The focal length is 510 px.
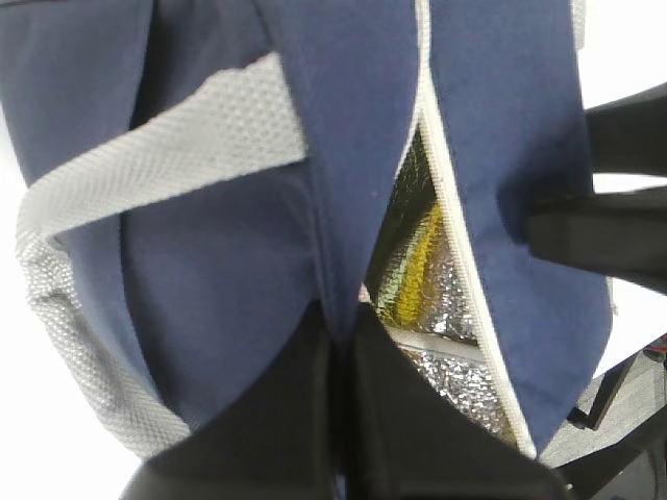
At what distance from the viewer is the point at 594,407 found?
5.859 feet

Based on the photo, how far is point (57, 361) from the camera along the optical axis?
289mm

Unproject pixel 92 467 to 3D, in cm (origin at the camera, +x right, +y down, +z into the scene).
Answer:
(-14.2, 13.8, 30.5)

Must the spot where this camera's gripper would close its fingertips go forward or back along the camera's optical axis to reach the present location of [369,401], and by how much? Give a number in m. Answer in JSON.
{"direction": "back", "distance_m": 0.043}

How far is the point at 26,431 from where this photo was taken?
0.29 metres

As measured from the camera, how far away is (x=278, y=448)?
2.50 inches

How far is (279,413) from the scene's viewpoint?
74mm

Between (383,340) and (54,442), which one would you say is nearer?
(383,340)

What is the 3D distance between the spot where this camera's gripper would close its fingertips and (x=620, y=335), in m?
0.46

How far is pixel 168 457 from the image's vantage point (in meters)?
0.06

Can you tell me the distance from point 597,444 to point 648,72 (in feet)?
6.05

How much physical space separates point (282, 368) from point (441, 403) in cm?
2.7

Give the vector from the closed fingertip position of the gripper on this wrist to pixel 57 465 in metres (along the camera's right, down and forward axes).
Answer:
(-0.161, 0.102, 0.176)

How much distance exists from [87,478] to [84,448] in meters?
0.02

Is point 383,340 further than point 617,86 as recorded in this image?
No

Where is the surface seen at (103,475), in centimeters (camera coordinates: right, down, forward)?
(-13.7, 14.5, 30.9)

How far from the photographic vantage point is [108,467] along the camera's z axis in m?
0.31

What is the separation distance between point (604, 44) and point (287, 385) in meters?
0.45

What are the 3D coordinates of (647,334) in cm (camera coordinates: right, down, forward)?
(30.9, 10.0, 51.0)

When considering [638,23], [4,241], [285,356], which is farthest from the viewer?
[638,23]

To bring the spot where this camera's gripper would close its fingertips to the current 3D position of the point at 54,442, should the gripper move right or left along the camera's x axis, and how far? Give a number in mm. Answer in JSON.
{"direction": "left", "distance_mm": 161}

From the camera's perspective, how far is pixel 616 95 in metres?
0.44

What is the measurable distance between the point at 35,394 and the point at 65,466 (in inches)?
1.90

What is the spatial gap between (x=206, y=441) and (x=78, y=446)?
28.7cm

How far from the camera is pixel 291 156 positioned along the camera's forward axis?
3.83 inches

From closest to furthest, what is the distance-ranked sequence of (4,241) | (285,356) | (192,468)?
(192,468), (285,356), (4,241)

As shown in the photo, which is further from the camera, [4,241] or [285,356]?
[4,241]
